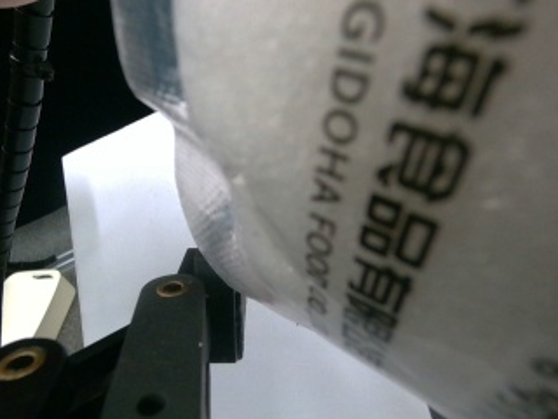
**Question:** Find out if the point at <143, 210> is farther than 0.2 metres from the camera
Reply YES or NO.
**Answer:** YES

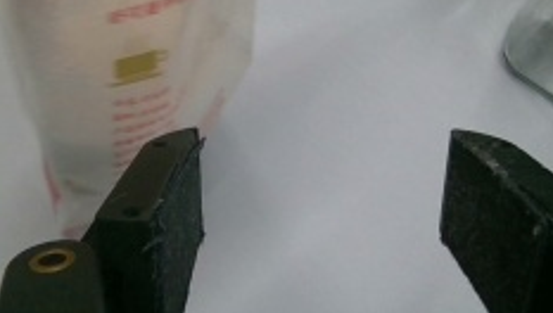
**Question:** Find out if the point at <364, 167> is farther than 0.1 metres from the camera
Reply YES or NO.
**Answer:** YES

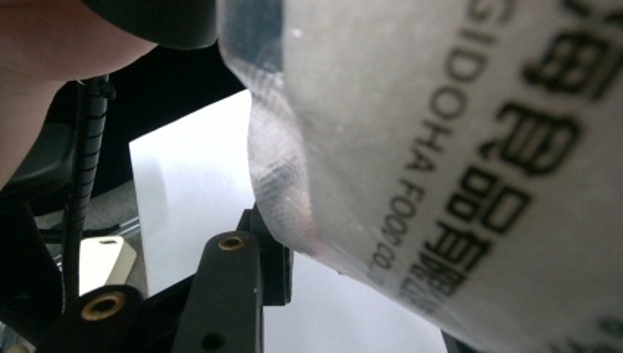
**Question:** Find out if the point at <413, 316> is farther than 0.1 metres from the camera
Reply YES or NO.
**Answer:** YES

